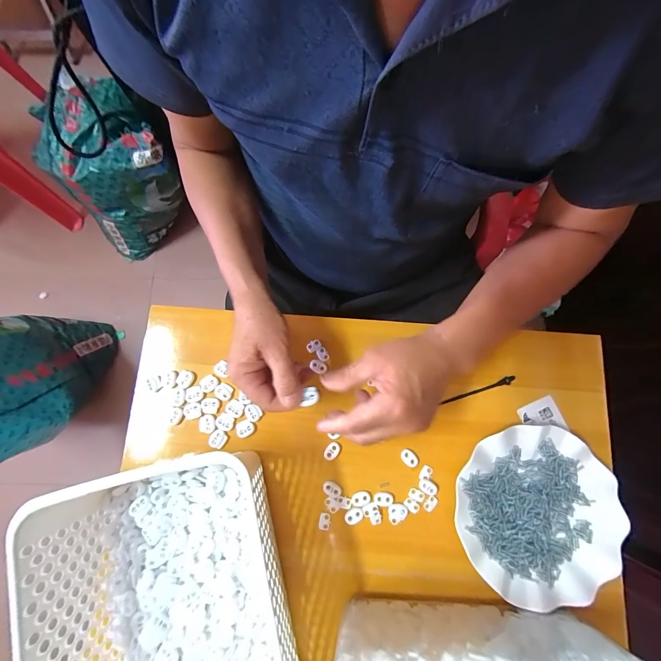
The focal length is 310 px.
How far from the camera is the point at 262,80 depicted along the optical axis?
0.671 feet

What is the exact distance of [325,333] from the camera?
0.40 m

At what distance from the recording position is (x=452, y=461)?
371 millimetres

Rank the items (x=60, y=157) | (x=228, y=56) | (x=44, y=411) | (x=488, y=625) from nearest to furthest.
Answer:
(x=228, y=56) < (x=488, y=625) < (x=44, y=411) < (x=60, y=157)

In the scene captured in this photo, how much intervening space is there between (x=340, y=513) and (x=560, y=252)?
1.229 ft

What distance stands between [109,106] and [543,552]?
1.12 meters

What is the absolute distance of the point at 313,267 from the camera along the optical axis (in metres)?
0.41

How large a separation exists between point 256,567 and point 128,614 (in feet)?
0.45

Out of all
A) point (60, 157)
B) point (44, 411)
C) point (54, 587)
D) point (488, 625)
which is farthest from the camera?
point (60, 157)

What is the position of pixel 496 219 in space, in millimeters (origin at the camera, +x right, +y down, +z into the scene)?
(238, -160, 439)

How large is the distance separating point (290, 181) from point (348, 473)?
33.1 centimetres

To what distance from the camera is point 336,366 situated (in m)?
0.40

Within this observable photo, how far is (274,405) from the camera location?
0.999 ft

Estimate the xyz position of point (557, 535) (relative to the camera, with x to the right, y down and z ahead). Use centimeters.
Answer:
(26.2, 23.7, 35.3)

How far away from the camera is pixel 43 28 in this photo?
1211 millimetres

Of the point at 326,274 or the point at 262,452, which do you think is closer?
the point at 262,452

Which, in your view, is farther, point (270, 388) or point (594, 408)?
point (594, 408)

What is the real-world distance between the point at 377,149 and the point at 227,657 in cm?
49.3

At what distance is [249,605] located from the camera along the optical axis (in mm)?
312

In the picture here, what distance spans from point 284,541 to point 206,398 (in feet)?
0.64

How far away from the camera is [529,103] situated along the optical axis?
0.18 meters

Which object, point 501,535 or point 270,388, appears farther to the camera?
point 501,535

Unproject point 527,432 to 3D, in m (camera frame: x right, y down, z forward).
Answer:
(0.231, 0.120, 0.359)
